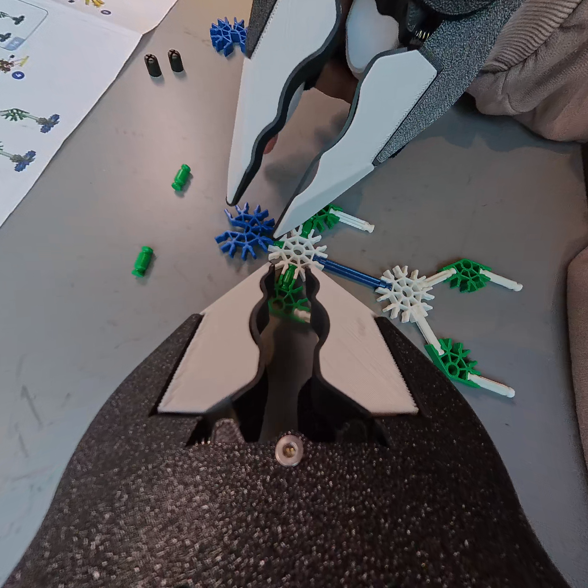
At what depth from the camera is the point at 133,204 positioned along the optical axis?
0.507ft

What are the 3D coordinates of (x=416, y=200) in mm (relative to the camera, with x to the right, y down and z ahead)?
(95, -72, 191)

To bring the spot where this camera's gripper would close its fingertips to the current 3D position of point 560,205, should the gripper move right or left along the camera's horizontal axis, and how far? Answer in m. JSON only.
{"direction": "right", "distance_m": 0.230}

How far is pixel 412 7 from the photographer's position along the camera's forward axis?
0.097 metres

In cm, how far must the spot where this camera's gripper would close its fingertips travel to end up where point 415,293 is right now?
8.2

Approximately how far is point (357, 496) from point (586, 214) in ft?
1.033

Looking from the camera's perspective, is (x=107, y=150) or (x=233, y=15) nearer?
(x=107, y=150)

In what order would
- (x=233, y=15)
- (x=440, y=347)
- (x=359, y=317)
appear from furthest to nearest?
(x=233, y=15)
(x=440, y=347)
(x=359, y=317)

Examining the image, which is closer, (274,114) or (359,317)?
(359,317)

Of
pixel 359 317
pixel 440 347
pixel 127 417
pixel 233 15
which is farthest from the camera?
pixel 233 15

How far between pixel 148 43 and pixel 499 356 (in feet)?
1.129

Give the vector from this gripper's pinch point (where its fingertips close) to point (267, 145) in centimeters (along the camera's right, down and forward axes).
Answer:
(-1.8, -8.5, 1.3)

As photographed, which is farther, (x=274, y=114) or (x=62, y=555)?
(x=274, y=114)

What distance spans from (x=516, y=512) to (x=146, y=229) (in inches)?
7.40

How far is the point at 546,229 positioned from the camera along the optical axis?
0.667 feet

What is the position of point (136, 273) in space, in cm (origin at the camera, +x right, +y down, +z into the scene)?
(-8.9, -1.1, 13.9)

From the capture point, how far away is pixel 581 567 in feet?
0.451

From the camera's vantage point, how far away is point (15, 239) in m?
0.138

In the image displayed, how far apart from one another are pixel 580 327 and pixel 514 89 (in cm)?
19.6

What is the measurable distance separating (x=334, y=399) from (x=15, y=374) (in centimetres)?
15.8

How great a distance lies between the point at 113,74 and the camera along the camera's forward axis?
177 millimetres

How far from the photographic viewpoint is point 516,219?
0.661 feet

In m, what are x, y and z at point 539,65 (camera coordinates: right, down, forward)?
(0.189, -0.176, 0.190)

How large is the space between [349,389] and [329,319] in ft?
0.101

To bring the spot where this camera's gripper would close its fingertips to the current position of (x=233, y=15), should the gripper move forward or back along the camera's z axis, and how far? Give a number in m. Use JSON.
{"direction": "forward", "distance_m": 0.060}

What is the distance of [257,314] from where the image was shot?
0.098 metres

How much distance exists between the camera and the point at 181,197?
161mm
